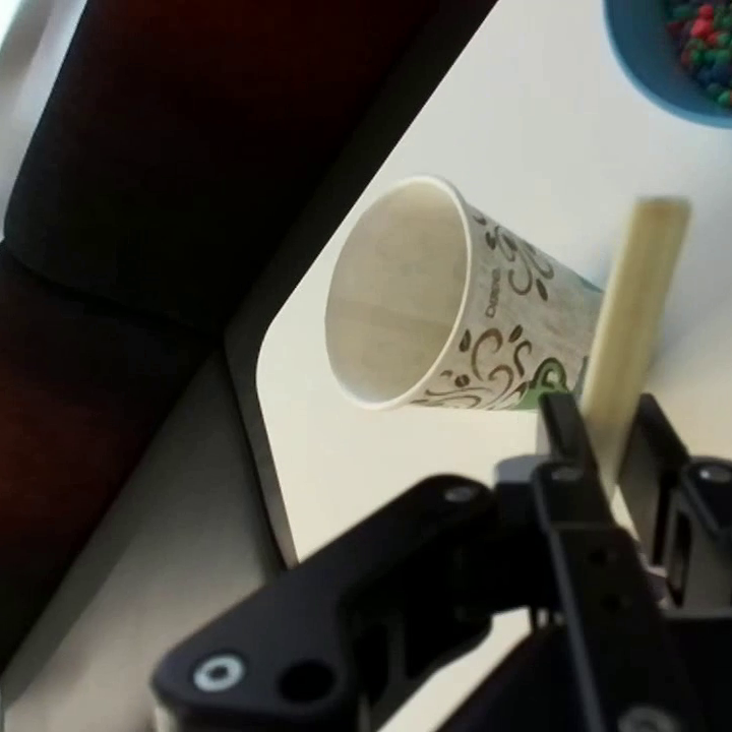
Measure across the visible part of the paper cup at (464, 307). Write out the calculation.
True size ~ 7.8 cm
Opposite edges: (394, 407), (515, 235)
Size in the image = sqrt((515 - 394)**2 + (407 - 235)**2) = 210 px
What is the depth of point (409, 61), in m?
0.968
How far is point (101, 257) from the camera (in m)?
1.046
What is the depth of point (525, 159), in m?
0.406
